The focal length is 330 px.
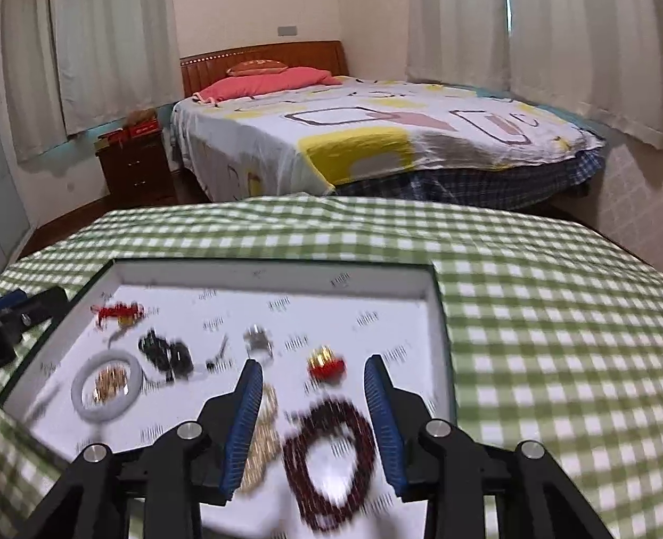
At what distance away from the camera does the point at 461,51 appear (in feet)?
4.66

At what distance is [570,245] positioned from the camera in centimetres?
37.7

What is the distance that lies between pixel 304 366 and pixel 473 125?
2.716 ft

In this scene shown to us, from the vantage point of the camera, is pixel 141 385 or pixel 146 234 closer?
pixel 141 385

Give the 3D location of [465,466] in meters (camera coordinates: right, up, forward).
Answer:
(0.032, -0.044, 0.060)

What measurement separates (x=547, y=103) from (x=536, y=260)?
141.3cm

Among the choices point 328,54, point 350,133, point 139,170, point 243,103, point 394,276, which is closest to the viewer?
point 394,276

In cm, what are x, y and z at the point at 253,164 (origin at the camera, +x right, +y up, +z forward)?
(-16.7, 23.0, 67.0)

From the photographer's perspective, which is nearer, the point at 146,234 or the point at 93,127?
the point at 146,234

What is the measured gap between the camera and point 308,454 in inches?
6.58

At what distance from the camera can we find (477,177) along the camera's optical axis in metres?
0.70

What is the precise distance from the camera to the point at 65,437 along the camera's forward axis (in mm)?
159

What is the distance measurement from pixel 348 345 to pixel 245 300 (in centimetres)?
10.6

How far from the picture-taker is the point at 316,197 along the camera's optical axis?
518mm

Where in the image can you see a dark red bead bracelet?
(295, 456)

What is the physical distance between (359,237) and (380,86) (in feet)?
5.69

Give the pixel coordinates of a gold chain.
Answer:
(263, 445)

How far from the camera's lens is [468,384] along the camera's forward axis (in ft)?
0.66

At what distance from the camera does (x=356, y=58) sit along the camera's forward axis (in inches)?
92.38
